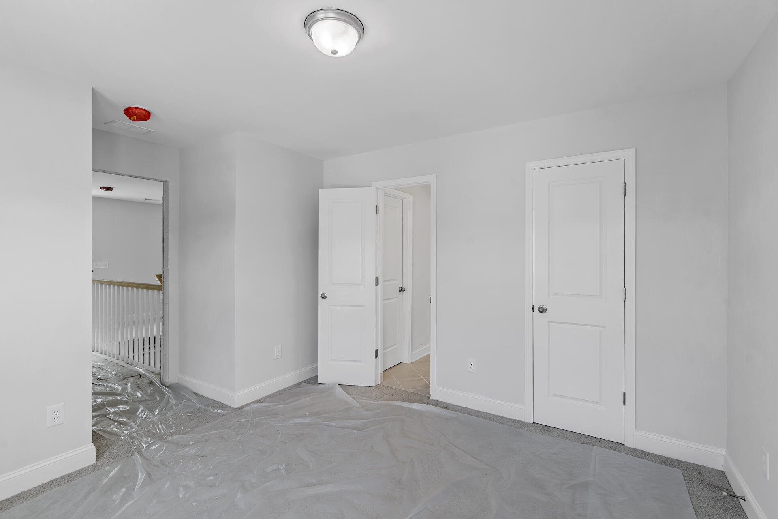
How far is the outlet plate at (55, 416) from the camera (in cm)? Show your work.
Edge pixels: (55, 404), (55, 425)
True span ≈ 12.5 cm
Apparent span = 425 - 404 = 21 px
Focal length ≈ 350 px
Depth = focal length × true span / apparent span = 350 × 12.5 / 21 = 208.3 cm
